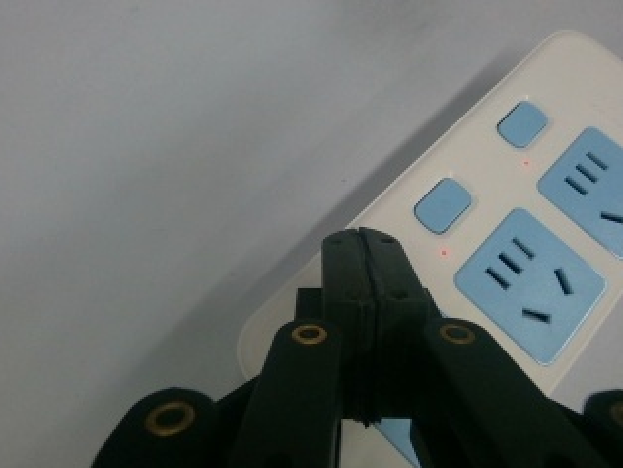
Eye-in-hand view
With x increasing rightward, is the step dx from the blue switch to the image centre positive?
=> no
To put the strip at the image centre by sliding the object itself, should it move right or left?
=> left
If a zoomed-in crop is centered on the blue switch and I want it on the strip instead, which way do I slide the crop, left or right?
=> right
